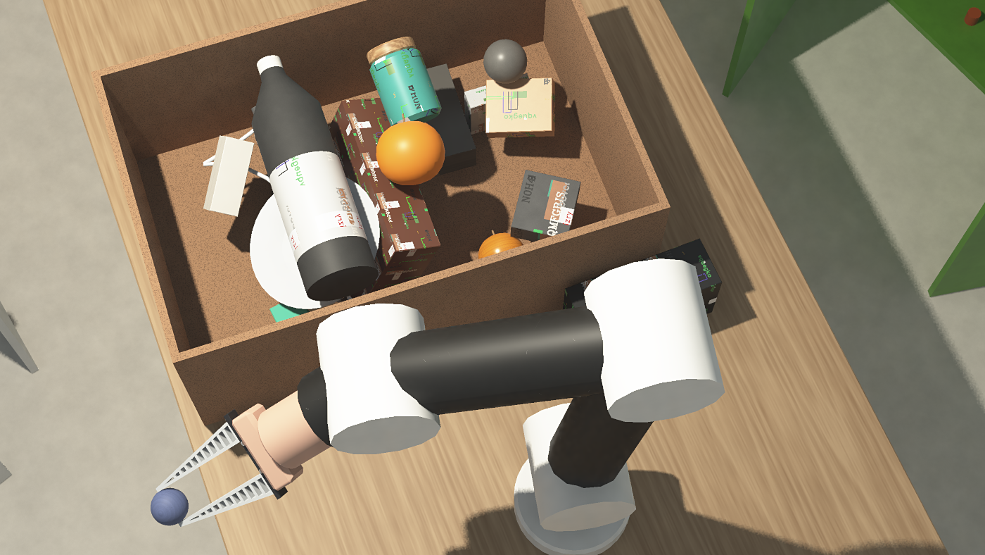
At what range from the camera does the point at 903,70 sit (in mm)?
3228

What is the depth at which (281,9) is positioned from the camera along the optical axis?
221.2 cm

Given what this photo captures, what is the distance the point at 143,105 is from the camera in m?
2.00

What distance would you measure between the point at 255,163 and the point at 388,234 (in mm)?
314

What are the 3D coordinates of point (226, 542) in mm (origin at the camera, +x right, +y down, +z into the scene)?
(-322, 321, 1902)

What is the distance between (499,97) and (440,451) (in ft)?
1.53

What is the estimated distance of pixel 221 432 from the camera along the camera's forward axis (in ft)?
5.37

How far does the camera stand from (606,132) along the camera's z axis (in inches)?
78.46

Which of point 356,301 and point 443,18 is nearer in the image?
point 356,301

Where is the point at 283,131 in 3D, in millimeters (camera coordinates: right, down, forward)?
(-249, -174, 1868)

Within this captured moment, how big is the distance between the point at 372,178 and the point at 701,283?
16.72 inches

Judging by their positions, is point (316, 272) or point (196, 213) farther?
point (196, 213)

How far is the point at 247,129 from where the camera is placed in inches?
83.84

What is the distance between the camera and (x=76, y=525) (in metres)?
2.83

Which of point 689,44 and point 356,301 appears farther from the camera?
point 689,44

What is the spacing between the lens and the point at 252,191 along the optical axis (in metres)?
2.09

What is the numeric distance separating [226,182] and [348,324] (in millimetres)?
483

